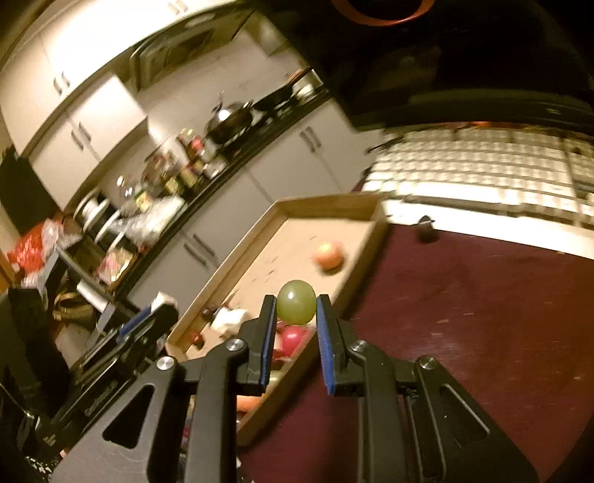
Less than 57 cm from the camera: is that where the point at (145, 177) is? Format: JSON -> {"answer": false}
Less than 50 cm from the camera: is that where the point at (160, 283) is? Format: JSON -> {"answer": false}
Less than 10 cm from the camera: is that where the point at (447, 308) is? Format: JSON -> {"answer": false}
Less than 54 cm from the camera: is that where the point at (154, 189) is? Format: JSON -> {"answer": false}
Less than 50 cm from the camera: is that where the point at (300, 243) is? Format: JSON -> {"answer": true}
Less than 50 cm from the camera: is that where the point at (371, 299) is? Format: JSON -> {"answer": true}
